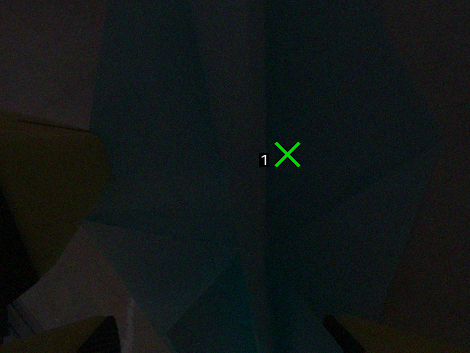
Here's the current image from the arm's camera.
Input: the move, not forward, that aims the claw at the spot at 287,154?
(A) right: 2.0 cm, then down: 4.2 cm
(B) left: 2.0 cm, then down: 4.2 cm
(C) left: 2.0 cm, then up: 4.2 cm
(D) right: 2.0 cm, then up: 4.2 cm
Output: (D) right: 2.0 cm, then up: 4.2 cm
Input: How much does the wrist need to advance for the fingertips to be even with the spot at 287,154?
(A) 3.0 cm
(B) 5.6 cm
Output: (A) 3.0 cm
